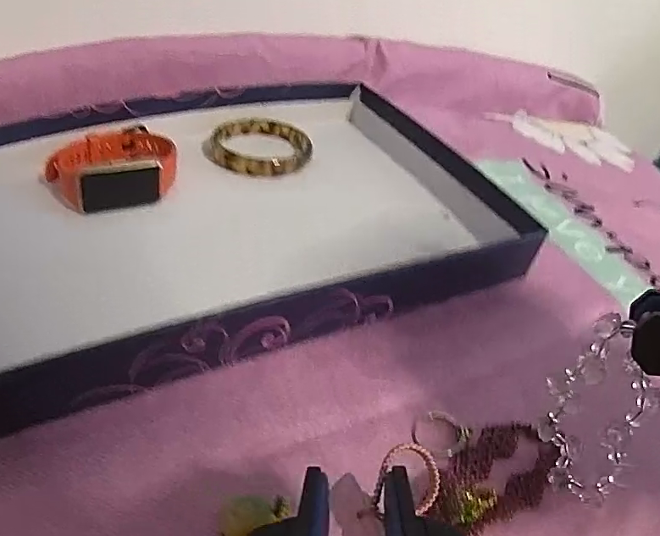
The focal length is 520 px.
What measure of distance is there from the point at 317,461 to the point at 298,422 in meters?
0.016

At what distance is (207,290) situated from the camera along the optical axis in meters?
0.215

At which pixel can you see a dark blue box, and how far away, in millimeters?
[213, 351], 177 millimeters

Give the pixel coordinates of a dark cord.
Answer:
(245, 515)

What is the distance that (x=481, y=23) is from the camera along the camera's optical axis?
483mm

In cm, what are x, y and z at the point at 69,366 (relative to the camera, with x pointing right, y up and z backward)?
(-8.1, -2.8, -14.4)

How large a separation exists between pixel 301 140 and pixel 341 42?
154mm

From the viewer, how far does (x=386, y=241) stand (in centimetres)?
26.6

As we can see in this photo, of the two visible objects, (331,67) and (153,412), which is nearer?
(153,412)

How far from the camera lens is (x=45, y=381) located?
14.2 centimetres

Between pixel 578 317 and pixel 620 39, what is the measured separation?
543mm

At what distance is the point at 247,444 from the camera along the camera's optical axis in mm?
164

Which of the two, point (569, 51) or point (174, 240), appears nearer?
point (174, 240)

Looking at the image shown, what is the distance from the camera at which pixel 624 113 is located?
0.688 m

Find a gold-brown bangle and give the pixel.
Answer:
(263,147)

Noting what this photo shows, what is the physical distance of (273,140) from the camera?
330mm

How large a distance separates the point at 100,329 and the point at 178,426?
55 mm

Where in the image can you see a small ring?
(437, 428)

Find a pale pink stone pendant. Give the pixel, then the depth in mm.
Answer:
(359, 526), 146 mm

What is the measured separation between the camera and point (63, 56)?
1.042ft

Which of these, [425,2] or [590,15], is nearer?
[425,2]

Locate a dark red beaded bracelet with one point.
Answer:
[506,466]

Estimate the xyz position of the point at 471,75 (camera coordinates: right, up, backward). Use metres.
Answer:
(0.139, 0.199, -0.492)
